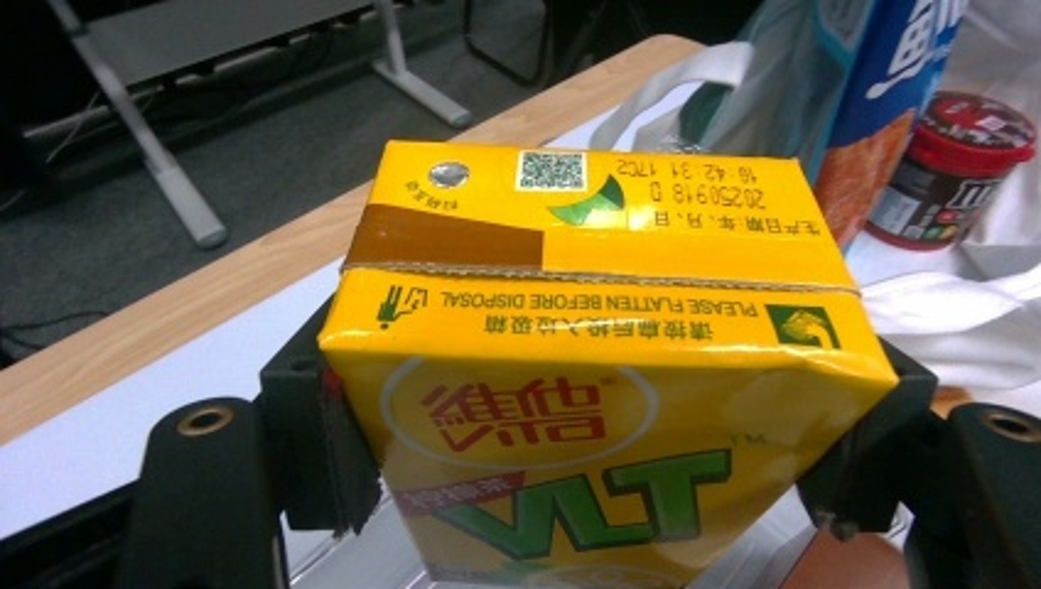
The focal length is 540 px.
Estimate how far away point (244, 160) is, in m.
1.511
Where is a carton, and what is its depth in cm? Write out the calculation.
Position in the image: (590, 332)
Edges: (321, 356), (898, 383)
Span in pixels = √((898 - 321)² + (383 - 356)²) = 578 px
Real span ≈ 7.0 cm
Distance = focal length × real span / span in pixels = 540 × 7.0 / 578 = 6.5 cm
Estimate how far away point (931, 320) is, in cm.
20.0
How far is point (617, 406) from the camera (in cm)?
6.9
